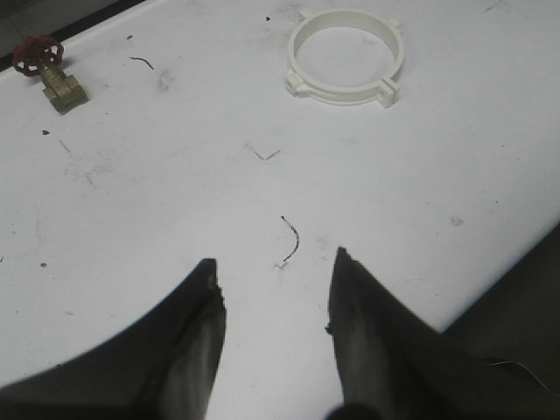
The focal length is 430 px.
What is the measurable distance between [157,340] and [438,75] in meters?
0.442

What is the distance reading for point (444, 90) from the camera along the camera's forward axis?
17.30 inches

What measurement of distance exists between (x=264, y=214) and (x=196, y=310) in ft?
0.943

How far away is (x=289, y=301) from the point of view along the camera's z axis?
0.340 metres

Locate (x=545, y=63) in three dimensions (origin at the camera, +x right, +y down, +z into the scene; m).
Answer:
(0.276, -0.133, 0.451)

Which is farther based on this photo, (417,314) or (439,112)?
(439,112)

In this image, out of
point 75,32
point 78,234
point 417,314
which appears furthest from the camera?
point 75,32

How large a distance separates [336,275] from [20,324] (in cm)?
32.3

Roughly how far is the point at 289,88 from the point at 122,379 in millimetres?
403

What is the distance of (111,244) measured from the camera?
1.217ft

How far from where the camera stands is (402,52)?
452mm

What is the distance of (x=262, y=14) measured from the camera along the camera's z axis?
50.8cm

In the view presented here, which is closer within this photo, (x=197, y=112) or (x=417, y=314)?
(x=417, y=314)

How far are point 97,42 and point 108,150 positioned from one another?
15.7 centimetres

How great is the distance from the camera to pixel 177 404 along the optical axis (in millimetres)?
76

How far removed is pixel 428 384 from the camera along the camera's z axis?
0.065 metres

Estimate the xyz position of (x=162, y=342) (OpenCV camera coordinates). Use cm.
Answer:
(-2.1, 2.7, 7.6)

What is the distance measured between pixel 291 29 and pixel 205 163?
198 millimetres

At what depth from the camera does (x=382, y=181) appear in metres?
0.390

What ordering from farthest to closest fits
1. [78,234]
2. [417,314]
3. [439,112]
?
[439,112] > [78,234] > [417,314]

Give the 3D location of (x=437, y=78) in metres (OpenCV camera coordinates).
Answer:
(0.162, -0.116, 0.448)

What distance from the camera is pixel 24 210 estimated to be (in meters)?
0.392
